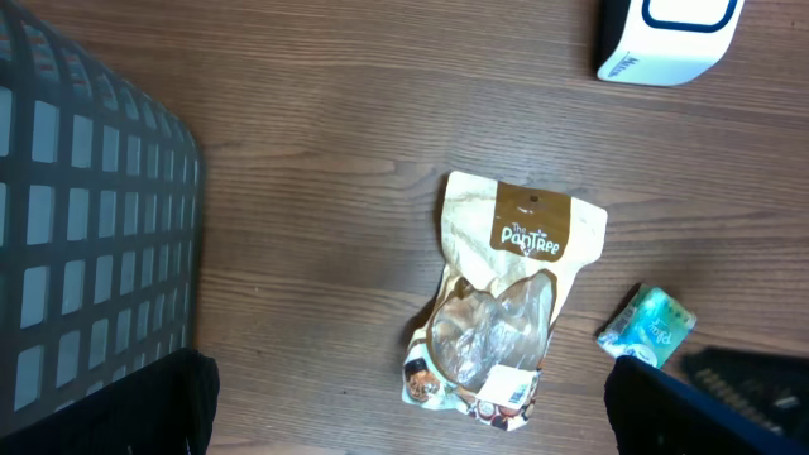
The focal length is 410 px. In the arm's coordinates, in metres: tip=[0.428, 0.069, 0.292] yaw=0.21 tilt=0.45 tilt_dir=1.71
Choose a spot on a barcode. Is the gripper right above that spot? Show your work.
Barcode: at (518, 393)
Where the gripper would land: (395, 260)
Error right in the picture: about 0.113 m
Error up in the picture: about -0.118 m
Picture right, in the arm's axes = (cos(yaw), sin(yaw)) = (cos(0.21), sin(0.21)) = (0.978, 0.208)
Picture up, in the arm's axes = (-sin(yaw), cos(yaw)) = (-0.208, 0.978)
Move = error right * picture right + error up * picture up = 0.113 * (0.978, 0.208) + (-0.118) * (-0.208, 0.978) = (0.135, -0.092) m
New position = tip + move = (0.428, 0.069) + (0.135, -0.092) = (0.563, -0.023) m
Length of the move = sqrt(0.135^2 + (-0.092)^2) = 0.163 m
Lined up (within 0.02 m)? 0.163 >= 0.02, so no
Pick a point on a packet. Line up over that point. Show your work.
Packet: at (521, 233)
Where the gripper would land: (395, 260)
Error right in the picture: about 0.107 m
Error up in the picture: about 0.028 m
Picture right, in the arm's axes = (cos(yaw), sin(yaw)) = (cos(0.21), sin(0.21)) = (0.978, 0.208)
Picture up, in the arm's axes = (-sin(yaw), cos(yaw)) = (-0.208, 0.978)
Move = error right * picture right + error up * picture up = 0.107 * (0.978, 0.208) + 0.028 * (-0.208, 0.978) = (0.099, 0.050) m
New position = tip + move = (0.428, 0.069) + (0.099, 0.050) = (0.527, 0.119) m
Length of the move = sqrt(0.099^2 + 0.050^2) = 0.111 m
Lined up before the move (within 0.02 m)? 0.111 >= 0.02, so no
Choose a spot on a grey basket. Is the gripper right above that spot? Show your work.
Grey basket: at (103, 166)
Where the gripper would land: (395, 260)
Error right in the picture: about -0.163 m
Error up in the picture: about 0.066 m
Picture right, in the arm's axes = (cos(yaw), sin(yaw)) = (cos(0.21), sin(0.21)) = (0.978, 0.208)
Picture up, in the arm's axes = (-sin(yaw), cos(yaw)) = (-0.208, 0.978)
Move = error right * picture right + error up * picture up = -0.163 * (0.978, 0.208) + 0.066 * (-0.208, 0.978) = (-0.173, 0.031) m
New position = tip + move = (0.428, 0.069) + (-0.173, 0.031) = (0.255, 0.100) m
Length of the move = sqrt((-0.173)^2 + 0.031^2) = 0.176 m
Lined up (within 0.02 m)? 0.176 >= 0.02, so no
